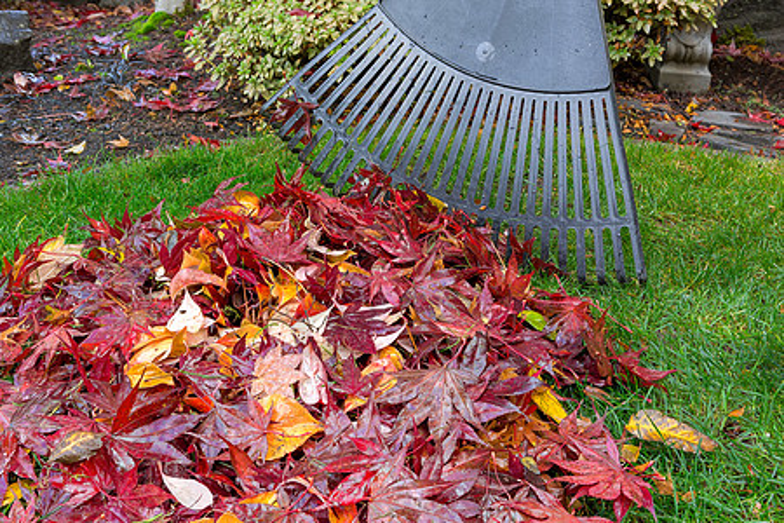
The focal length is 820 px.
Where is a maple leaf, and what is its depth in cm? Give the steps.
Pixel: (432, 398)
Endpoints: (382, 394), (473, 403)
Size in pixels = √((473 - 382)² + (403 - 394)²) = 91 px
Real size ≈ 9.0 cm
Depth = focal length · real size / size in pixels = 820 · 9.0 / 91 = 81.1 cm
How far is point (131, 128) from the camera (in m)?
1.954
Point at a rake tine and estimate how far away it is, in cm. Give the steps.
Pixel: (610, 190)
Endpoints: (598, 100), (621, 281)
Size in pixels = √((621 - 598)² + (281 - 100)²) = 182 px
Real size ≈ 24.1 cm
Depth = focal length · real size / size in pixels = 820 · 24.1 / 182 = 108.6 cm
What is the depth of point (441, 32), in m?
1.181
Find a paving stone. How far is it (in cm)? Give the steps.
Pixel: (730, 121)
Endpoints: (694, 115), (772, 128)
Size in pixels = √((772 - 694)² + (128 - 115)²) = 79 px
Real size ≈ 21.6 cm
Depth = focal length · real size / size in pixels = 820 · 21.6 / 79 = 224.2 cm
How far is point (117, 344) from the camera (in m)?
0.881
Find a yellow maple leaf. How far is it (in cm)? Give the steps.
Pixel: (668, 431)
Endpoints: (629, 421), (715, 447)
Size in pixels = √((715 - 629)² + (447 - 421)²) = 90 px
Real size ≈ 9.5 cm
Depth = focal length · real size / size in pixels = 820 · 9.5 / 90 = 86.6 cm
